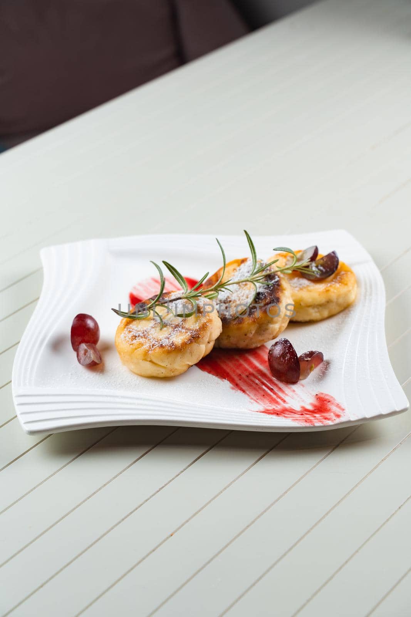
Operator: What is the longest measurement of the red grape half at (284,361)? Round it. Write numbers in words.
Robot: three centimetres
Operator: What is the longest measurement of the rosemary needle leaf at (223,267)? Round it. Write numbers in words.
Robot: three centimetres
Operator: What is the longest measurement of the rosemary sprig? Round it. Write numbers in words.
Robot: thirteen centimetres
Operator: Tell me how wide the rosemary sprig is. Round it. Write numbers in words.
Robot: four centimetres
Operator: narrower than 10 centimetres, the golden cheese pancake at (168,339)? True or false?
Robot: true
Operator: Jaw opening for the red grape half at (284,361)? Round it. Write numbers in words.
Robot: two centimetres
